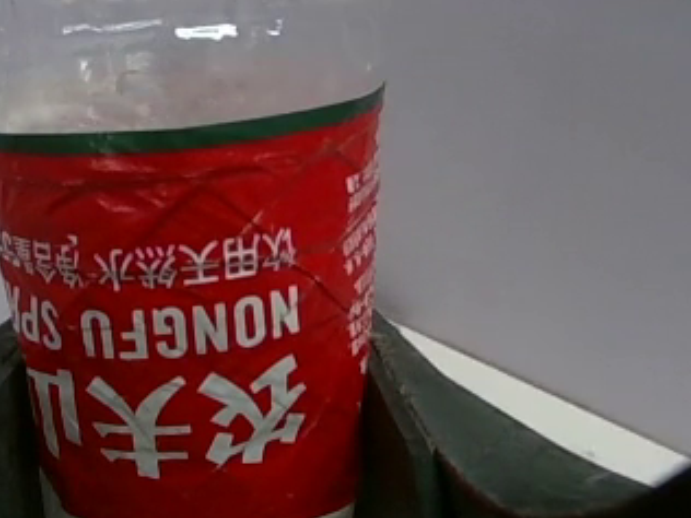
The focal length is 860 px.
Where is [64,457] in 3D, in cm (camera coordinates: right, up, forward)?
(-3.4, -2.4, 10.2)

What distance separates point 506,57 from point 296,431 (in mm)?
442

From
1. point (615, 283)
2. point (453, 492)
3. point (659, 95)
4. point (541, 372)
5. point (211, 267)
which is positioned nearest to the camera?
point (453, 492)

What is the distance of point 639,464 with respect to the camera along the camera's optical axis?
62.2 centimetres

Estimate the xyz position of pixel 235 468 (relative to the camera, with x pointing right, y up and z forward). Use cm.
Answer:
(-1.3, -2.4, 10.0)

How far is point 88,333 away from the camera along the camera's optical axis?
3.68 inches

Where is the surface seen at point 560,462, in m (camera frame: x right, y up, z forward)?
(0.020, -0.019, 0.083)

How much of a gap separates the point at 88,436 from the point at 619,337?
1.786 feet

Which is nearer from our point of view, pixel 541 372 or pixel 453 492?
pixel 453 492

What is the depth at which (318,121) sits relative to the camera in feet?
0.302

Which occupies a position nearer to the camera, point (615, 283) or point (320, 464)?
point (320, 464)

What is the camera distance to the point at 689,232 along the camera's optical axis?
1.735 ft

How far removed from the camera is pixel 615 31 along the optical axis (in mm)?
474

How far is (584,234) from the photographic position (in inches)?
22.11

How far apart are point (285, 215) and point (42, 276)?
2.8cm

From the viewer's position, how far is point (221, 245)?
9.1 centimetres

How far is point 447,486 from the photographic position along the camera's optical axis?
77mm

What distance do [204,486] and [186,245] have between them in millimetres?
29

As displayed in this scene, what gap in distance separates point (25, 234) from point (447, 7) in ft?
1.476

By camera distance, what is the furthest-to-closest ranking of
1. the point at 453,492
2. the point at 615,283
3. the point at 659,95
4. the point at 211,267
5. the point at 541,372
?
the point at 541,372
the point at 615,283
the point at 659,95
the point at 211,267
the point at 453,492

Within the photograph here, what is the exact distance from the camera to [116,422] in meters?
0.097

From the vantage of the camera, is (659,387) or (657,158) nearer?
(657,158)

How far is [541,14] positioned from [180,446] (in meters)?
0.437
